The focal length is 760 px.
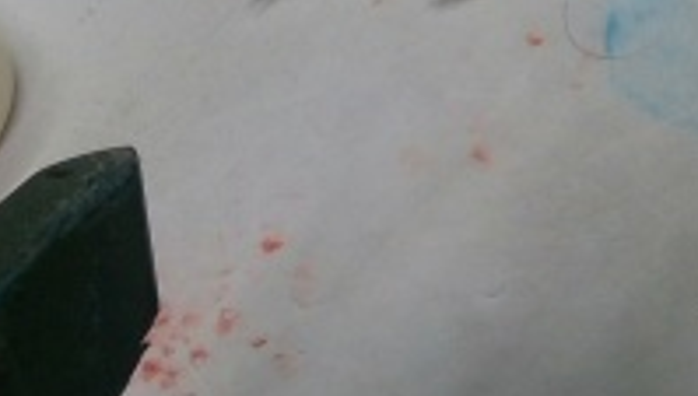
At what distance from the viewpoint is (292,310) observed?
5.69 inches

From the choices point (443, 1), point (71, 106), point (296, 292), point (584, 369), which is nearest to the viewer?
point (584, 369)

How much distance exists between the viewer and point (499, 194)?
0.463ft

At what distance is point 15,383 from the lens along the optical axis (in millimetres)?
71

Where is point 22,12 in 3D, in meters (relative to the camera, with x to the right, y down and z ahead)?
(-0.096, -0.055, 0.233)

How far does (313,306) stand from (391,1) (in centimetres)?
7.6

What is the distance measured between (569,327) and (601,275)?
0.011 m

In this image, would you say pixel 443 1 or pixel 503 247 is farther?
pixel 443 1

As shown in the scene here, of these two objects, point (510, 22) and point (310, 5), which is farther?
point (310, 5)

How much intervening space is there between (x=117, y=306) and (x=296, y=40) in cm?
10.4

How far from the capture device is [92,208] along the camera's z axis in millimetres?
88

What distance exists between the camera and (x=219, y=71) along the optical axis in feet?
0.615

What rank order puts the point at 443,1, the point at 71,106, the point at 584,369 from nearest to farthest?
the point at 584,369 → the point at 443,1 → the point at 71,106

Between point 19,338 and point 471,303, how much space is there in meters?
0.080

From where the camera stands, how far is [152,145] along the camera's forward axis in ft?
0.598

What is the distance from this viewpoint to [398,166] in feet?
0.502

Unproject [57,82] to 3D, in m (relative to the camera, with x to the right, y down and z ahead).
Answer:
(-0.077, -0.031, 0.209)

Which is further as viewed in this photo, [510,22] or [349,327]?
[510,22]

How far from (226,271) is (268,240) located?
0.035 feet

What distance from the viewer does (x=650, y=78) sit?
142mm

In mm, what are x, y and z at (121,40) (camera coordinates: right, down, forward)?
(-60, -42, 208)

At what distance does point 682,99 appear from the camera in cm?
13.7

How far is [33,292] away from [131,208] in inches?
0.98
